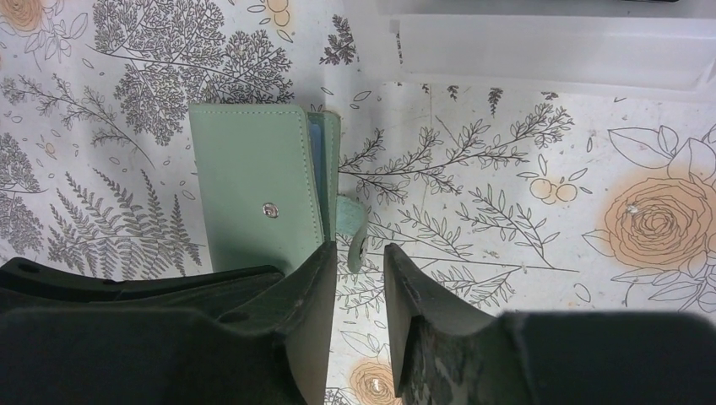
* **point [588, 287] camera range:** 167 mm.
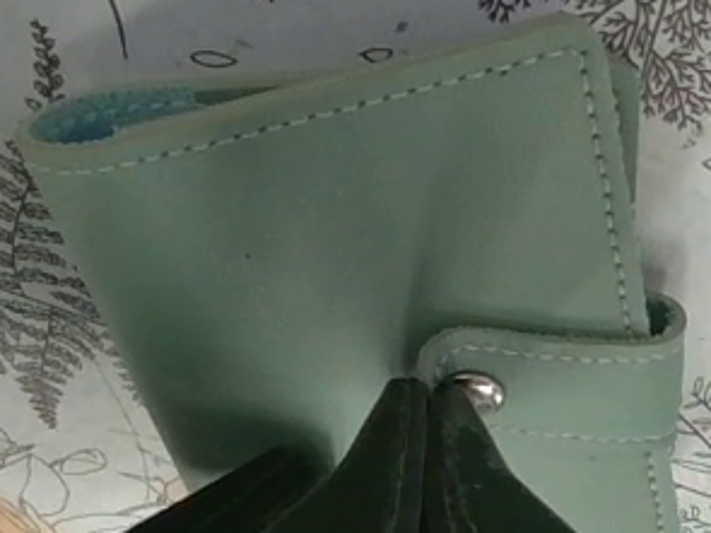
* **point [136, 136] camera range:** 134 mm.
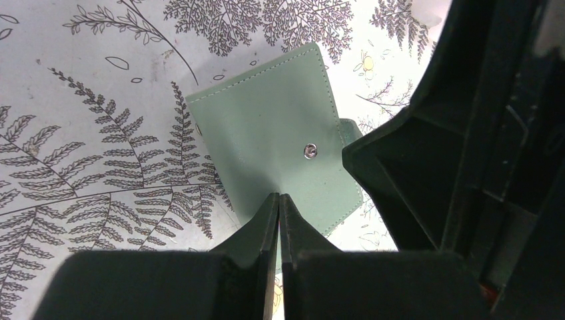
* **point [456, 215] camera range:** 70 mm.
